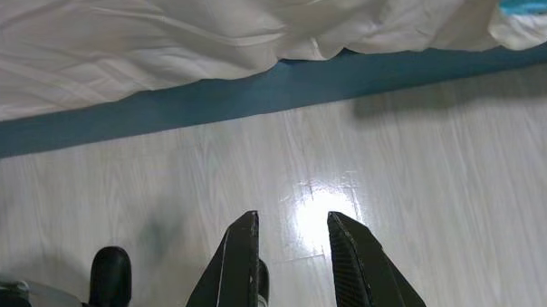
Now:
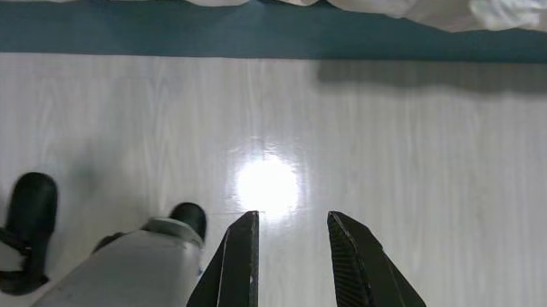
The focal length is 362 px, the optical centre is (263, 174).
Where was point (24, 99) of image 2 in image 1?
[94, 183]
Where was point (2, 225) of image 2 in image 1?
[87, 301]
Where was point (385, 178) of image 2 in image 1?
[443, 203]
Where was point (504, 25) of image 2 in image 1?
[530, 44]
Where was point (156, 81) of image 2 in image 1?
[203, 147]
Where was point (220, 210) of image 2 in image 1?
[279, 259]
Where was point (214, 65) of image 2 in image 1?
[253, 123]
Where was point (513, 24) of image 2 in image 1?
[540, 41]
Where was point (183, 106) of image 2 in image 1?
[231, 165]
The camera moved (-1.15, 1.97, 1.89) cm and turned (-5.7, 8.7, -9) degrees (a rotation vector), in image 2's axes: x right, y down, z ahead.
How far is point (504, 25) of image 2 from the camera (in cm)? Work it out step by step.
Match in image 1: (530, 44)
Lens distortion: small
With the camera's turn undone = (530, 44) rotated by (5.7, -8.7, 9) degrees = (478, 54)
Disparity in y = 54 - 25 = 29 px
Pixels from centre = 54 - 174 = -120 px
Depth = (focal length × move down - pixels from centre × move ahead) / disparity = (362 × 1.97 - (-120) × 1.89) / 29 = (713.14 - (-226.8)) / 29 = 939.94 / 29 = 32.4 cm
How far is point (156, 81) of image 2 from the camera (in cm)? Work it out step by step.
Match in image 1: (203, 147)
Lens distortion: small
With the camera's turn undone = (203, 147) rotated by (5.7, -8.7, 9) degrees = (152, 95)
Disparity in y = 95 - 81 = 14 px
Pixels from centre = 95 - 174 = -79 px
Depth = (focal length × move down - pixels from centre × move ahead) / disparity = (362 × 1.97 - (-79) × 1.89) / 14 = (713.14 - (-149.31)) / 14 = 862.45 / 14 = 61.6 cm
